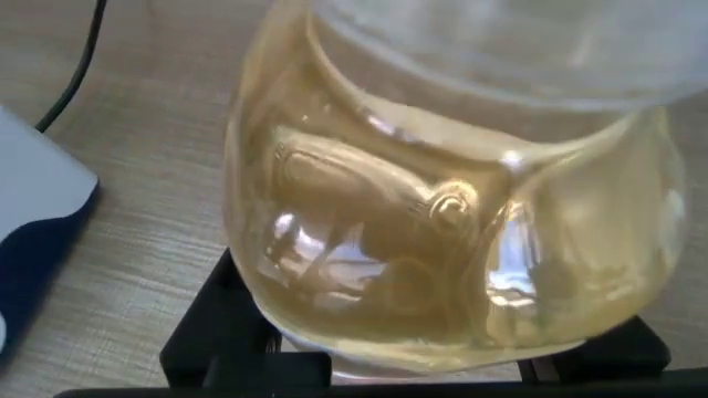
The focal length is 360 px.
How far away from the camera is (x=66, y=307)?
0.562 ft

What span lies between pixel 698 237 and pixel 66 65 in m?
0.41

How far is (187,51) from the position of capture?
0.28 meters

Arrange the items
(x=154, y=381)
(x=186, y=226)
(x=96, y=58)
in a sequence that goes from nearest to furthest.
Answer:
(x=154, y=381)
(x=186, y=226)
(x=96, y=58)

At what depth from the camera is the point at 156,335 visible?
0.17 metres

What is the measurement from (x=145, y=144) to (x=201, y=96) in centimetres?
5.0

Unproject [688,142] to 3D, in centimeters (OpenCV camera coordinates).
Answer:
(20.0, -3.2, 21.2)

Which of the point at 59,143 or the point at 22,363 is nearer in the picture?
the point at 22,363

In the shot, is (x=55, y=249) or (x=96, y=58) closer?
(x=55, y=249)

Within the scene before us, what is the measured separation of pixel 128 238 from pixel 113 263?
0.048ft

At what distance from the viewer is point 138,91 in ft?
0.82

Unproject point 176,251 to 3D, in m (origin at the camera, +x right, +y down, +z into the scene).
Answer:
(-0.091, 0.029, 0.188)

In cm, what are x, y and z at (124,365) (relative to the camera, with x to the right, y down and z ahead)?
(-10.1, 7.5, 15.9)

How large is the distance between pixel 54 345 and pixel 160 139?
4.82 inches

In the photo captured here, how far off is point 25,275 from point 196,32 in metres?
0.21

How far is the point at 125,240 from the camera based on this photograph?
7.48 inches

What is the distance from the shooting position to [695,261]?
18.3 cm

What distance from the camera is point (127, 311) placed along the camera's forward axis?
0.562 ft

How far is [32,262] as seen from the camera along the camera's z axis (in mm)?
156

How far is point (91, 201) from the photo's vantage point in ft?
0.63

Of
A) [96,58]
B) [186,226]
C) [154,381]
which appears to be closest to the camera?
[154,381]

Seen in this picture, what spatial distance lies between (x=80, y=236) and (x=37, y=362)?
2.40 inches
